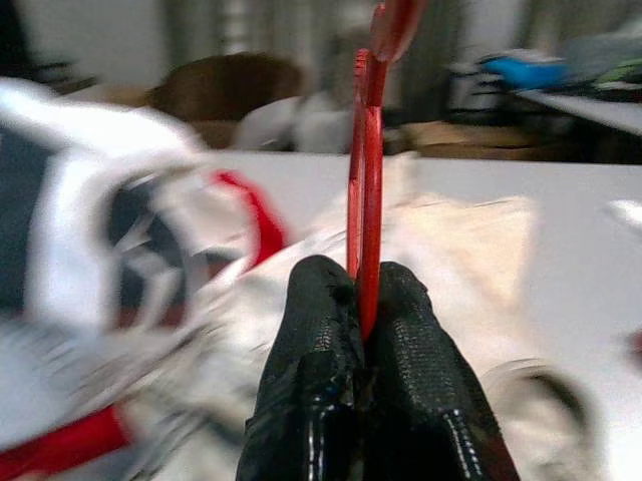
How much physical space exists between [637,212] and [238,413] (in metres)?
0.53

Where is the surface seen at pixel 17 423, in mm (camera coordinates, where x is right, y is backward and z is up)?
(-131, -176, -80)

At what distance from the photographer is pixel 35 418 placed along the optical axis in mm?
178

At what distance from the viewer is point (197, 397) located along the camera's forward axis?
0.20m

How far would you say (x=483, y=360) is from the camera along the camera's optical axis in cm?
19.3

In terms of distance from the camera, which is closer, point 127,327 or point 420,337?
point 420,337

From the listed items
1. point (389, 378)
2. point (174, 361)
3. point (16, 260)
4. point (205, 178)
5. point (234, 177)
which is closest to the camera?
point (389, 378)

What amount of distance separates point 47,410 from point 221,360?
3.17 inches

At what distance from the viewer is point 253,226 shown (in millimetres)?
376

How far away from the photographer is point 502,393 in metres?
0.18

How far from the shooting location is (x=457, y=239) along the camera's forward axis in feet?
1.22

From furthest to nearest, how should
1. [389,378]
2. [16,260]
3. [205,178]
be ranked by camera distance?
[205,178] → [16,260] → [389,378]

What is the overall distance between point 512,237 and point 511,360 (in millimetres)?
256

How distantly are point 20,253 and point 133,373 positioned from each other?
0.249 ft

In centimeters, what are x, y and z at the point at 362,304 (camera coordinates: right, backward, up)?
(0.8, -7.2, -1.2)

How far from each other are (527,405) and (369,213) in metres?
0.16

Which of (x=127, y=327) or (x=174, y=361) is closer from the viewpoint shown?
(x=127, y=327)

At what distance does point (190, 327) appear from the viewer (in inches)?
8.81

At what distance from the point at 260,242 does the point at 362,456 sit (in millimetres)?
316

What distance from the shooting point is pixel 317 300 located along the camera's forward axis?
7.2cm

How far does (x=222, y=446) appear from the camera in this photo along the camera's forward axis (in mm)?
186

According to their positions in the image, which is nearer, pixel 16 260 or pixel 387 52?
pixel 387 52

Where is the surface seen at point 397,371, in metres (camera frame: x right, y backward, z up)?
(0.012, -0.060, -0.020)
